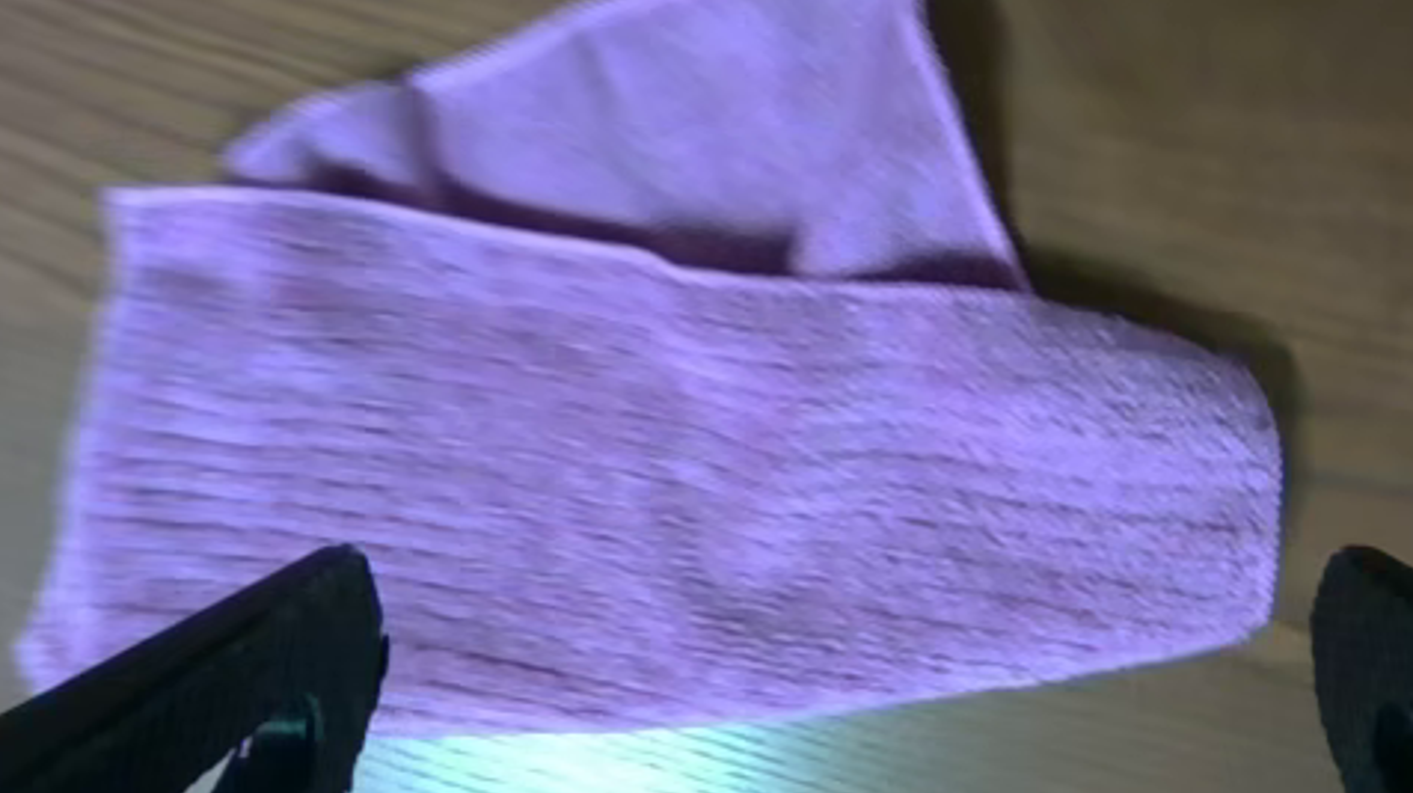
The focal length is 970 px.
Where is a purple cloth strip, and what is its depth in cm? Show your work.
Position in the image: (592, 334)
Edges: (572, 8), (672, 723)
Apparent size = √((672 − 572)² + (723 − 8)²) = 722 px
Real size ≈ 17.9 cm
Depth = focal length × real size / apparent size = 970 × 17.9 / 722 = 24.0 cm
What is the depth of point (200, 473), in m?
0.236
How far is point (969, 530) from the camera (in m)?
0.225
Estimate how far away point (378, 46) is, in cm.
25.2
